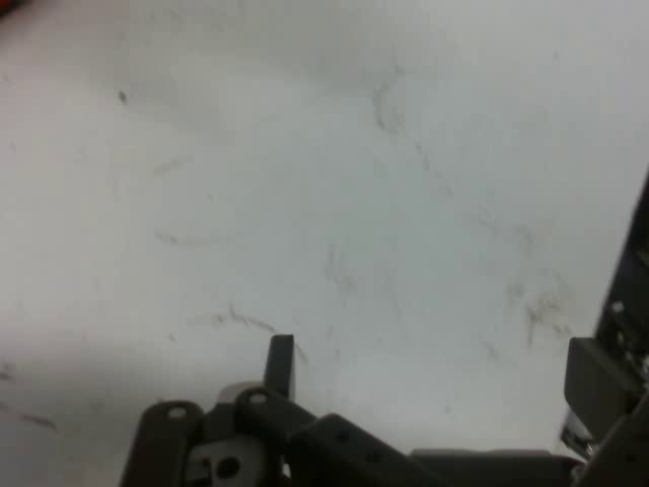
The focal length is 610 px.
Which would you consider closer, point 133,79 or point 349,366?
point 133,79

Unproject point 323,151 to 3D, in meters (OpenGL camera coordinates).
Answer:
(-0.001, 0.047, -0.319)

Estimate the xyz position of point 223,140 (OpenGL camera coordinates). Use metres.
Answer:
(-0.051, 0.052, -0.309)

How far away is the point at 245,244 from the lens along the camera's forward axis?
1.058 ft

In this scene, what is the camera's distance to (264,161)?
1.033 ft

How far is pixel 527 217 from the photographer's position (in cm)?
34.4

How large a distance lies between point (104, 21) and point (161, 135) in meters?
0.057

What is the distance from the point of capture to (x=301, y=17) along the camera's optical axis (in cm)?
30.3

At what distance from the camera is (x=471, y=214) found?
1.111 feet

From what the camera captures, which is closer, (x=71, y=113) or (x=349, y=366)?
(x=71, y=113)

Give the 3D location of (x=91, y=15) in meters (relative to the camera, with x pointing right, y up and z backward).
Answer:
(-0.108, 0.106, -0.288)

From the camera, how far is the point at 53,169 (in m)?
0.300

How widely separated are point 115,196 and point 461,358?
211mm

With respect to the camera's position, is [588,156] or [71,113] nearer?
[71,113]

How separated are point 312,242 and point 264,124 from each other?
6.7 centimetres

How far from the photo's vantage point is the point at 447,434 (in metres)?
0.366

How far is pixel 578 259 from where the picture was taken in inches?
13.96

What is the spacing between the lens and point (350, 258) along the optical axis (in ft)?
1.093

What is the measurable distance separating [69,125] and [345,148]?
13.5cm

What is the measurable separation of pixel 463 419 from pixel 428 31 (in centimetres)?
22.1

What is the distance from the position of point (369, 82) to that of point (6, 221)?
192mm
